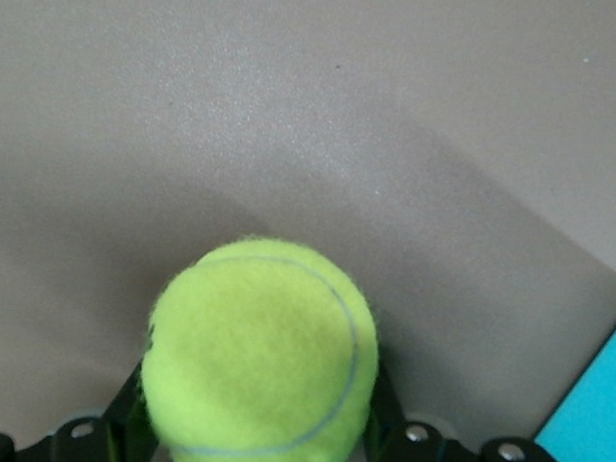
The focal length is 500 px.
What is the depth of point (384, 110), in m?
0.175
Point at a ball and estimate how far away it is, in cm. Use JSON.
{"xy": [261, 358], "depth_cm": 12.9}
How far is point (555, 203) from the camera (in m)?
0.181
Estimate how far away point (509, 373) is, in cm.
18.1
